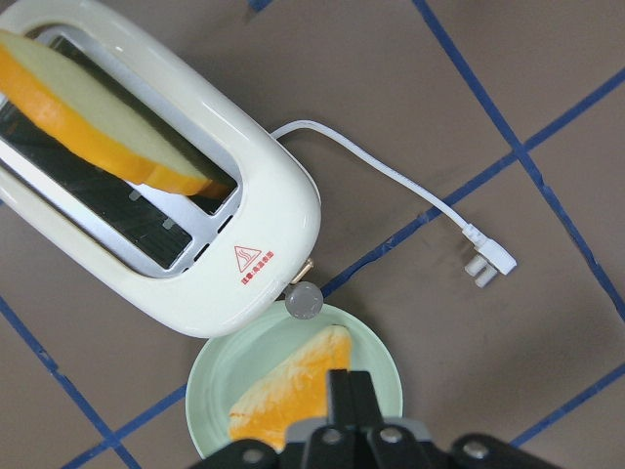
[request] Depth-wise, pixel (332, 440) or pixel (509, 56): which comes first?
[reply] pixel (332, 440)
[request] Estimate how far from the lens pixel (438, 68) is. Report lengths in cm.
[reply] 40.5
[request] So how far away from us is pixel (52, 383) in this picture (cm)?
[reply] 43.0
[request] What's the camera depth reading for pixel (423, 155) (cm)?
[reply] 41.3
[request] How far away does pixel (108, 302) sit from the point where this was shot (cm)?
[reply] 42.4
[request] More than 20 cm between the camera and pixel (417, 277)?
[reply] yes
